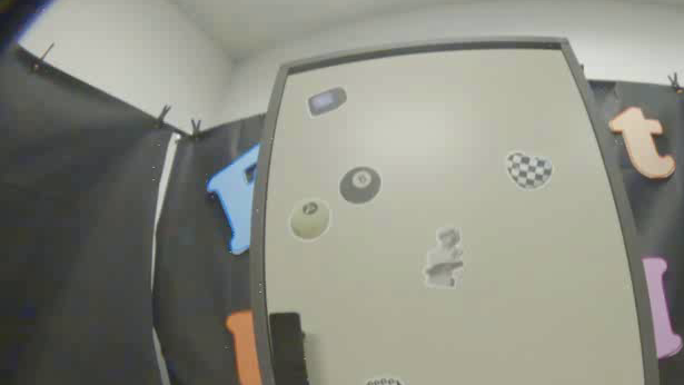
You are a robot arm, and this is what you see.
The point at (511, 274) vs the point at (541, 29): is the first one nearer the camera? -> Yes
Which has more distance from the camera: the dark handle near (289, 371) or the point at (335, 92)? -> The point at (335, 92)
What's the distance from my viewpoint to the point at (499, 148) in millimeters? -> Approx. 336 mm
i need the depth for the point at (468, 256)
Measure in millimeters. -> Approx. 298 mm
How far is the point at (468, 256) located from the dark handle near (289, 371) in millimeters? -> Approx. 204 mm
